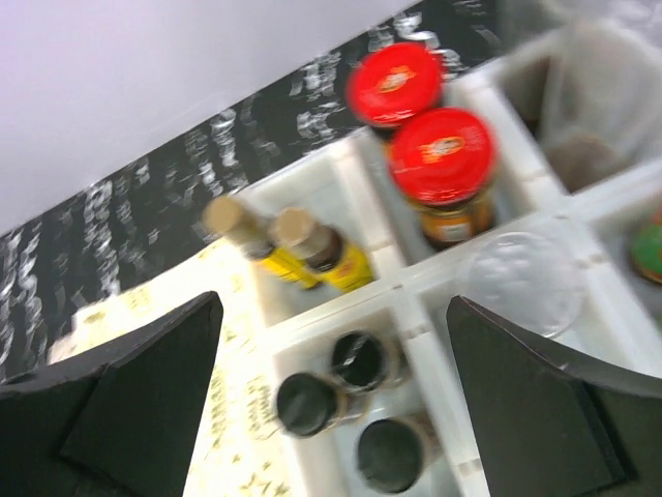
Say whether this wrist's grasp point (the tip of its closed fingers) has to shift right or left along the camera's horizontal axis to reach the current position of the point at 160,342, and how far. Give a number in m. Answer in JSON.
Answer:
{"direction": "left", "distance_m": 0.042}

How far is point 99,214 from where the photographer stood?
1.812 feet

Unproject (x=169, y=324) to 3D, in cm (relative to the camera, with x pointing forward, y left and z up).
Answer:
(11.1, 4.6, -2.0)

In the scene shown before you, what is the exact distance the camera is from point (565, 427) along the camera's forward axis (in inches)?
2.81

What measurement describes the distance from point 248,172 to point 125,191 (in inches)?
7.66

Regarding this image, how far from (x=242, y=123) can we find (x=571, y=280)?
1.412 ft

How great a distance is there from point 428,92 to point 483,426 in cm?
22.0

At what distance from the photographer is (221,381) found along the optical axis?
370mm

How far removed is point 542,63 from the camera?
32.8cm

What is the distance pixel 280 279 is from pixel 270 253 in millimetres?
73

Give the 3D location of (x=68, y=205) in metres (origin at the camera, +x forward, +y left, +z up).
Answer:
(0.582, 0.386, 0.069)

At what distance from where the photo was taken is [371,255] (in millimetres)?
311

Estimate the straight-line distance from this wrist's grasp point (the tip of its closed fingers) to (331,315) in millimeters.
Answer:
161

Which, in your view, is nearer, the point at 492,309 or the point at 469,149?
the point at 492,309

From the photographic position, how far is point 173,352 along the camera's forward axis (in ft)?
0.354

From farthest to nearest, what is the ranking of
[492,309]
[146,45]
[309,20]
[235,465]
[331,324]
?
[309,20], [146,45], [235,465], [331,324], [492,309]

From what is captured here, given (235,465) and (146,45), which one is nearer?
(235,465)

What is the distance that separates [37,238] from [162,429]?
0.622 m

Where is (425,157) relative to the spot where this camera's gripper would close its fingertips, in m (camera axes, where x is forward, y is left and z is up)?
(0.104, -0.058, 0.079)

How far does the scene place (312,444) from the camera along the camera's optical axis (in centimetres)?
31.0

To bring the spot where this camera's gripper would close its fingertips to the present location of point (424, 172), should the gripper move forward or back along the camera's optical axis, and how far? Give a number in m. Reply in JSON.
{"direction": "forward", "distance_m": 0.101}

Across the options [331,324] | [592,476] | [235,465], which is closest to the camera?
[592,476]

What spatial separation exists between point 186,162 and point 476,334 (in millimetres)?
491

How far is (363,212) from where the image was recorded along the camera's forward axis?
1.066 ft

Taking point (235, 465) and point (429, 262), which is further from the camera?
point (235, 465)

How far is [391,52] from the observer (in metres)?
0.287

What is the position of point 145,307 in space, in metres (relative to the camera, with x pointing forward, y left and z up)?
(0.446, 0.210, -0.060)
